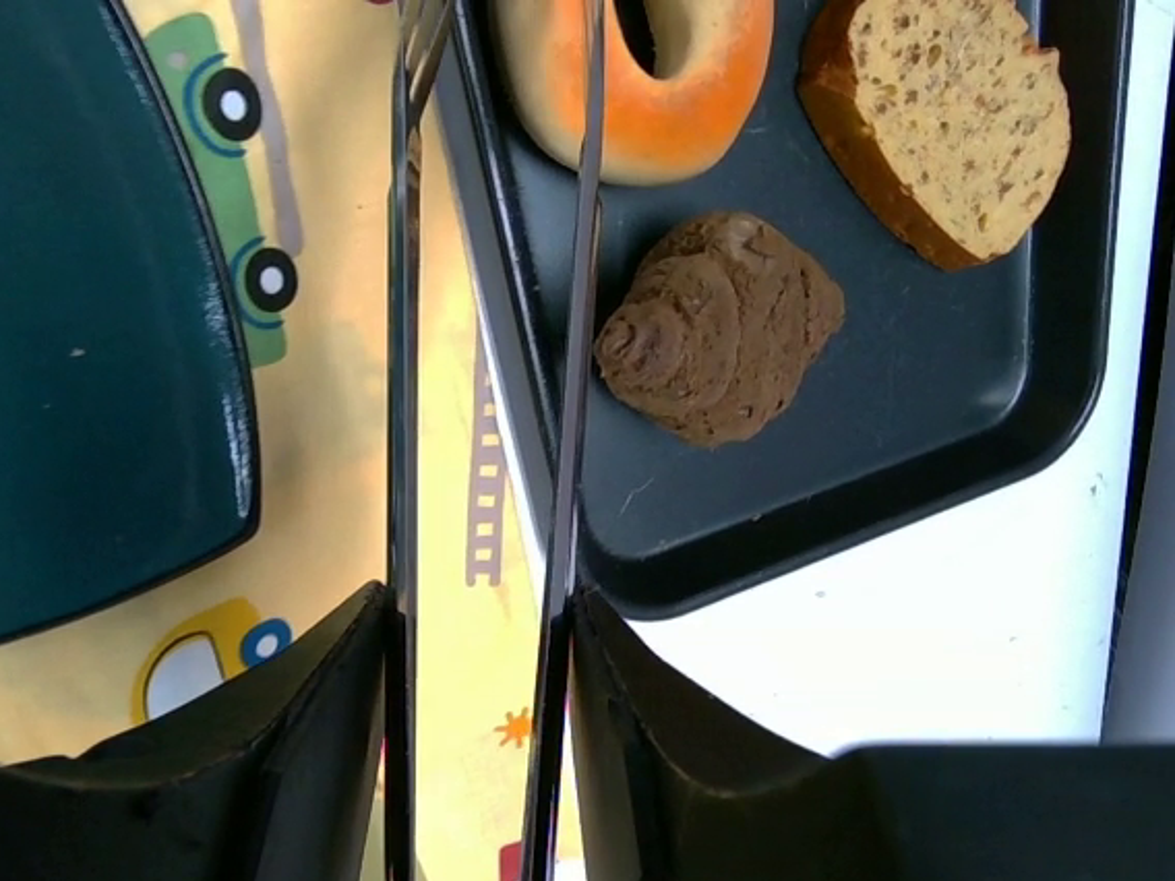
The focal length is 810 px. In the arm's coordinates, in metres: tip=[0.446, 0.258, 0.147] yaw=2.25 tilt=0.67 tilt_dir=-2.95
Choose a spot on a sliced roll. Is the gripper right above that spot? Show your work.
Sliced roll: at (938, 114)
Spot straight below the gripper: (360, 448)
Offset right in the image ≈ 0.192 m
Offset up in the image ≈ 0.107 m
Image right, in the arm's axes = (cos(yaw), sin(yaw)) = (cos(2.25), sin(2.25)) = (-0.628, 0.778)
Image up, in the arm's axes = (-sin(yaw), cos(yaw)) = (-0.778, -0.628)
Move = offset right · image right + offset up · image up = 0.192 · (-0.628, 0.778) + 0.107 · (-0.778, -0.628) = (-0.204, 0.082) m
Goal = tip + move = (0.446, 0.258) + (-0.204, 0.082) = (0.242, 0.340) m
Length of the move = √((-0.204)² + 0.082²) = 0.220 m
Lined up (within 0.02 m)? 0.220 ≥ 0.02, so no
